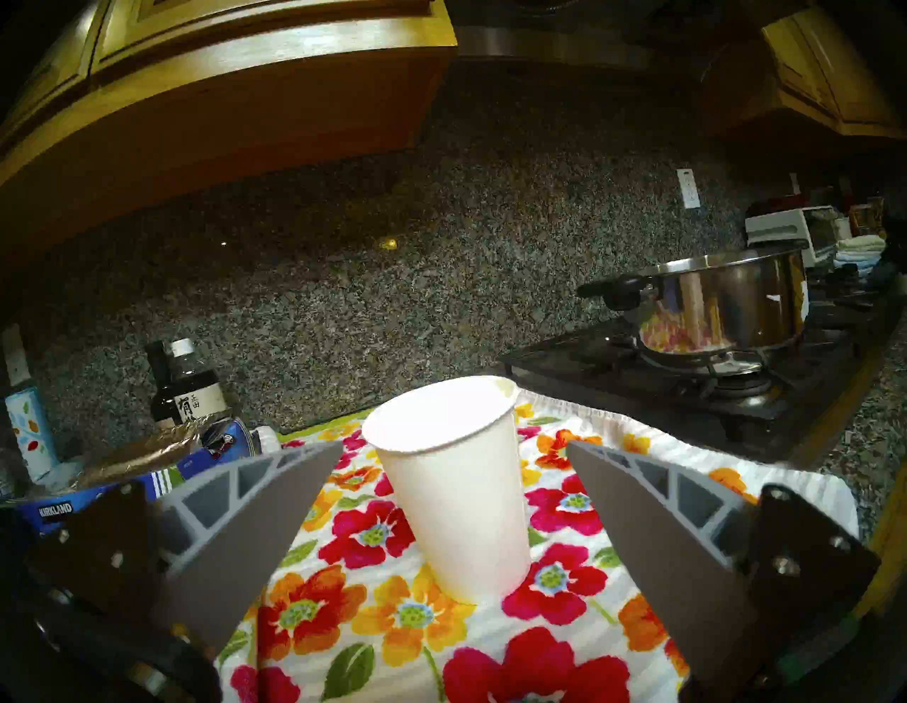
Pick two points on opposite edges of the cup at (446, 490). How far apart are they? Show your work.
True size: about 12.4 cm
Endpoints: (438, 382), (455, 600)
Size in the image = sqrt((455 - 438)^2 + (600 - 382)^2) = 219 px
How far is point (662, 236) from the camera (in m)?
0.843
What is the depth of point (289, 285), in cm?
58.5
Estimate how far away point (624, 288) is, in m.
0.297
